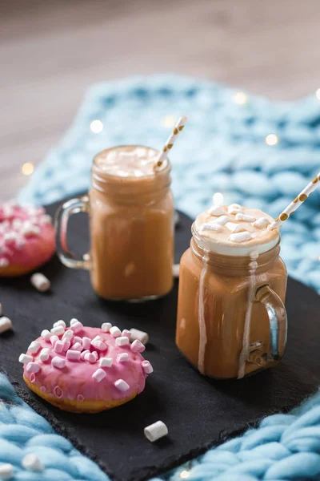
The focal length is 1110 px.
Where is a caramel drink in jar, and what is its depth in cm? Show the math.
Position in the image: (232, 294)
Endpoints: (229, 377), (234, 204)
Span in pixels = √((234 - 229)² + (377 - 204)²) = 173 px
Real span ≈ 13.2 cm
Distance = focal length × real span / span in pixels = 1110 × 13.2 / 173 = 84.7 cm
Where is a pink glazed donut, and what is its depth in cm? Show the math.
Position in the image: (85, 367)
Endpoints: (19, 359), (152, 370)
Span in pixels = √((152 - 19)² + (370 - 359)²) = 133 px
Real span ≈ 10.1 cm
Distance = focal length × real span / span in pixels = 1110 × 10.1 / 133 = 84.3 cm
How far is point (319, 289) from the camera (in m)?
0.999
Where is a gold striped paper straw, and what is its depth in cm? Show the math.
Position in the image: (170, 142)
Endpoints: (155, 168), (184, 117)
Span in pixels = √((184 - 155)² + (168 - 117)²) = 59 px
Real span ≈ 4.8 cm
Distance = focal length × real span / span in pixels = 1110 × 4.8 / 59 = 90.3 cm
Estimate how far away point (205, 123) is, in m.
1.343
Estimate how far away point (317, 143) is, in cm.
119.9
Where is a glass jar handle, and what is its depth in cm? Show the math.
Position in the image: (63, 230)
Endpoints: (70, 200), (71, 268)
Span in pixels = √((71 - 70)² + (268 - 200)²) = 68 px
Real span ≈ 6.1 cm
Distance = focal length × real span / span in pixels = 1110 × 6.1 / 68 = 99.6 cm
